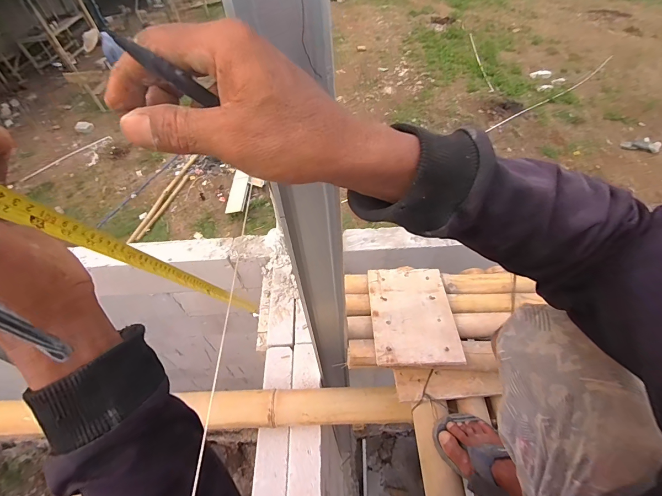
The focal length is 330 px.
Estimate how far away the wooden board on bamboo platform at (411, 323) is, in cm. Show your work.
Endpoints: (417, 269), (417, 366)
Physical span: about 21.4 cm
Apparent span = 366 - 269 = 97 px
Depth = focal length * physical span / apparent span = 330 * 21.4 / 97 = 72.8 cm
